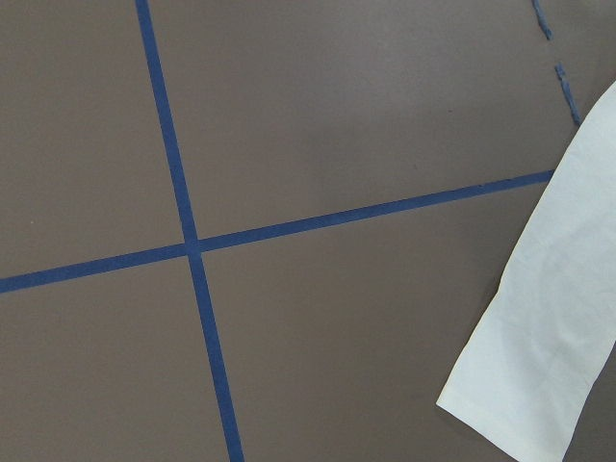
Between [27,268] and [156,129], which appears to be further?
[156,129]

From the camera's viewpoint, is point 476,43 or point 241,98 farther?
point 476,43

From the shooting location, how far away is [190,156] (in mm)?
359

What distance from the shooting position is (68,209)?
1.083ft

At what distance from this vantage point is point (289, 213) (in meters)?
0.369

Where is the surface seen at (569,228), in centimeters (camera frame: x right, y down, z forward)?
(24.5, -0.5, 42.0)

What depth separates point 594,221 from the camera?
1.392 ft

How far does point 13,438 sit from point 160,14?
13.32 inches

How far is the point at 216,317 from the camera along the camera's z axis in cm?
34.0

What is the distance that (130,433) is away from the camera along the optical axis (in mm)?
311

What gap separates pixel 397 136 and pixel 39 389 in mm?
344

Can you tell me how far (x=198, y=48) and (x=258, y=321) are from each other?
234 mm

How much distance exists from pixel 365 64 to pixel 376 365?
267mm

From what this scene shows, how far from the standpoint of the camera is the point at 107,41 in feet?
1.187

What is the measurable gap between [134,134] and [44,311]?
14.6cm

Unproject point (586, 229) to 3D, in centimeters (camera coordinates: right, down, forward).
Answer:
(26.2, -0.4, 42.1)

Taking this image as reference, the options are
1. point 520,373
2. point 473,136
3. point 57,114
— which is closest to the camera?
point 57,114

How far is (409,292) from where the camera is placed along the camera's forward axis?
38.0 cm

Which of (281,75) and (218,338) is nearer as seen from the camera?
(218,338)

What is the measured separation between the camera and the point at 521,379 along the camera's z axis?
15.00 inches

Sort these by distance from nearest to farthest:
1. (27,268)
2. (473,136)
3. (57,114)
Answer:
1. (27,268)
2. (57,114)
3. (473,136)

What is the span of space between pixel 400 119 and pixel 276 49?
0.420 ft

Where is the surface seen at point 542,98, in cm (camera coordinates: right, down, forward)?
(23.8, -13.7, 45.4)
